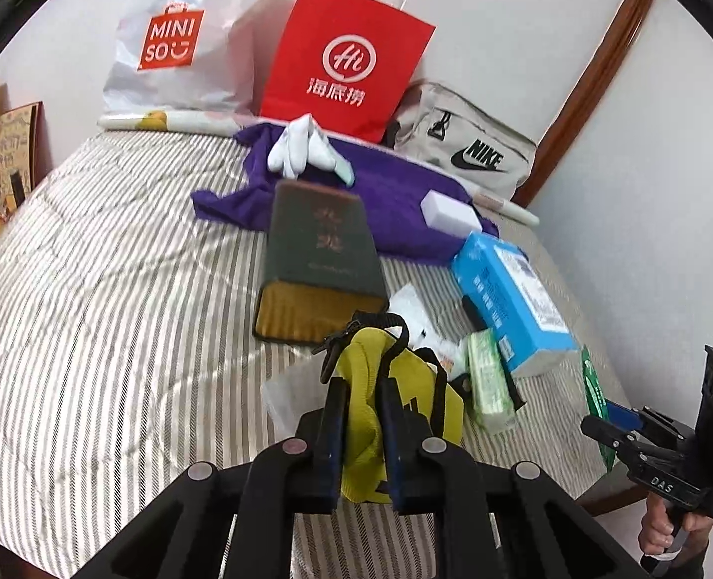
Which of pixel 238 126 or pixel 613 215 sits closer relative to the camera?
pixel 238 126

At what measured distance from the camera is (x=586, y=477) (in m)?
0.221

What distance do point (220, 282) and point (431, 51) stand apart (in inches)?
24.23

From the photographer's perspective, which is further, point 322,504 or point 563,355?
point 563,355

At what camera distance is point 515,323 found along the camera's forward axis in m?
0.254

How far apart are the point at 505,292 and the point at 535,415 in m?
0.131

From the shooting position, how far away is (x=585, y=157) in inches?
23.40

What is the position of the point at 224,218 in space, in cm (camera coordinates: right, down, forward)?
(-12.2, -6.8, 26.4)

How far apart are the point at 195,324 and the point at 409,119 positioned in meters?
0.514

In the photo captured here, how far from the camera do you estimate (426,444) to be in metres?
0.071

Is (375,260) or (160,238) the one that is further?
(160,238)

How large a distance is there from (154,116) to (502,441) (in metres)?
0.571

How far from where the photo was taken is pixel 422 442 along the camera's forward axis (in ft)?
0.238

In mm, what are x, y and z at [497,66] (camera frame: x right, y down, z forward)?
(320, -523, 517)

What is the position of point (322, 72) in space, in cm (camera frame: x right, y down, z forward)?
(-5.5, -35.0, 40.2)

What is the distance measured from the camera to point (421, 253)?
33.2 centimetres

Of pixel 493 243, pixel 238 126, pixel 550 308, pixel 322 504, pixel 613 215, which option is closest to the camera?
pixel 322 504

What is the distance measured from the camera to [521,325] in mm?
247

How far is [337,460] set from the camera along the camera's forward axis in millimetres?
69

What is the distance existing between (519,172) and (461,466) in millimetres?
681

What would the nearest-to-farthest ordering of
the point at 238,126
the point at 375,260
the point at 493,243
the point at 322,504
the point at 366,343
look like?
the point at 322,504, the point at 366,343, the point at 375,260, the point at 493,243, the point at 238,126

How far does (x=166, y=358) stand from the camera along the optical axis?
0.545ft

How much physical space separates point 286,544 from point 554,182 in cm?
93.6
